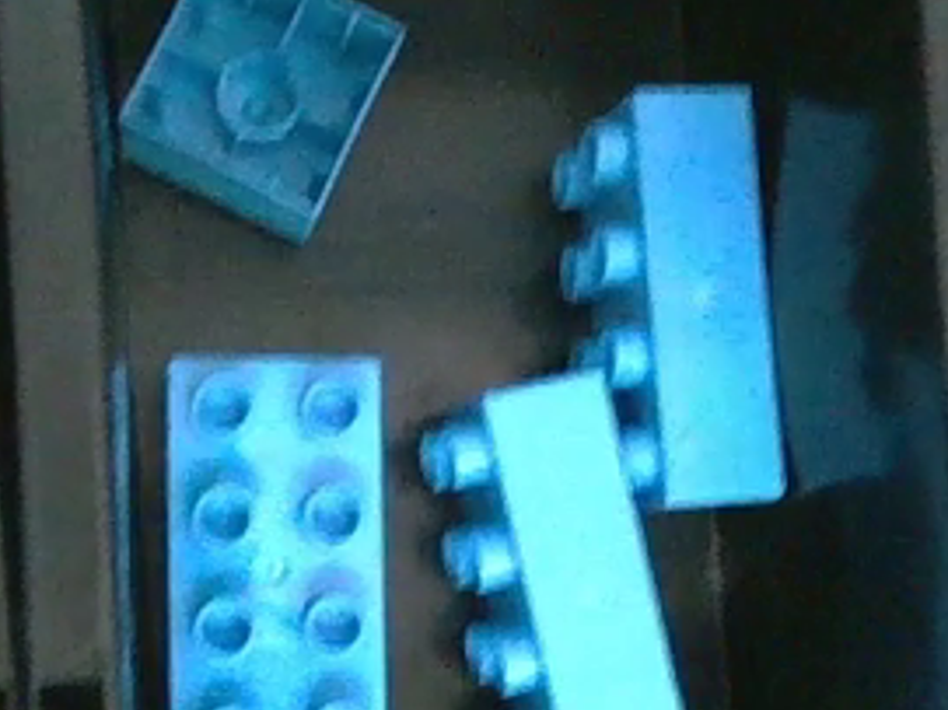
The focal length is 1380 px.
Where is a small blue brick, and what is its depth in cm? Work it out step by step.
Location: (267, 435)
Endpoints: (168, 575), (381, 572)
Apparent size = √((381 - 168)² + (575 - 572)²) = 213 px
True size ≈ 3.1 cm
Depth = focal length × true size / apparent size = 1380 × 3.1 / 213 = 20.1 cm
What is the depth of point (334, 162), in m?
0.21
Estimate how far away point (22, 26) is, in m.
0.14
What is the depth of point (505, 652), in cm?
20.2
